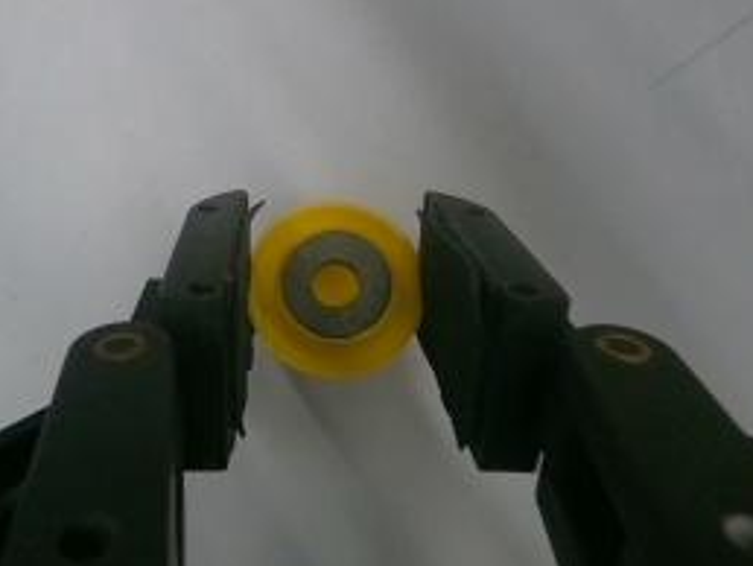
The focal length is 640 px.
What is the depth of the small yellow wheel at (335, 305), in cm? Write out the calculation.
Actual span ≈ 2.5 cm
Endpoints: (335, 202), (335, 374)
Apparent span = 374 - 202 = 172 px
Depth = focal length * actual span / apparent span = 640 * 2.5 / 172 = 9.3 cm
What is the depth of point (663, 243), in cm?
12.8
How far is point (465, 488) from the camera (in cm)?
12.1
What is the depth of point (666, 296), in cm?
12.6
